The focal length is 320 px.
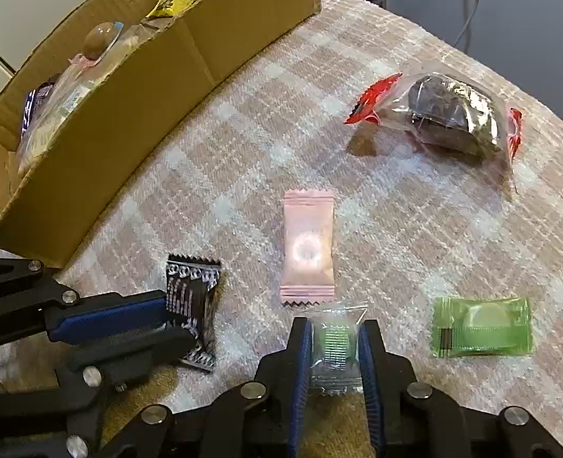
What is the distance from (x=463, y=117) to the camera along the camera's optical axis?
0.377ft

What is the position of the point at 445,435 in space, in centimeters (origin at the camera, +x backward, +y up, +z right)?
(-5.4, -4.5, 3.4)

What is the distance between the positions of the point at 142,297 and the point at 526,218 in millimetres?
178

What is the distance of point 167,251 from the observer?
0.506 feet

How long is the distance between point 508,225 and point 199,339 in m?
0.146

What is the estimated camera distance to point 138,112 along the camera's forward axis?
15.0 cm

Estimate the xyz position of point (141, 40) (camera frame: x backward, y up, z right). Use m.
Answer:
(-0.228, 0.163, -0.128)

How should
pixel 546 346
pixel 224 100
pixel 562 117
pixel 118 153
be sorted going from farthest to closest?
pixel 562 117
pixel 224 100
pixel 118 153
pixel 546 346

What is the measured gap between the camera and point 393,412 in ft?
0.221

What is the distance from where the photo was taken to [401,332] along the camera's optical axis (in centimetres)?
11.8

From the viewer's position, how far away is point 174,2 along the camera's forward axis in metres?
0.219

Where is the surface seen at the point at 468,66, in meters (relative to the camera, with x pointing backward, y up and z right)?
(-0.151, 0.100, 0.106)

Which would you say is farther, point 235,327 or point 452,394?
point 235,327

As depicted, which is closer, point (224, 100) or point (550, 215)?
point (550, 215)

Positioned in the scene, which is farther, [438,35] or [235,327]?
[438,35]

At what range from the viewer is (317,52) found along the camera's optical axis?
0.176m

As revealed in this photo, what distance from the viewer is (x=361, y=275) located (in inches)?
5.08

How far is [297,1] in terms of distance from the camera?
170 millimetres

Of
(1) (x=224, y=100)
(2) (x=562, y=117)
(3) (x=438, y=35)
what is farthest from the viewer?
(3) (x=438, y=35)

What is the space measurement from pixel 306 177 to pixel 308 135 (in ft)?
0.076

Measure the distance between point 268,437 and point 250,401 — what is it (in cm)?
1.1

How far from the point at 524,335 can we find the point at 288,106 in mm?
159

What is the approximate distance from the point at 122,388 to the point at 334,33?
0.722ft
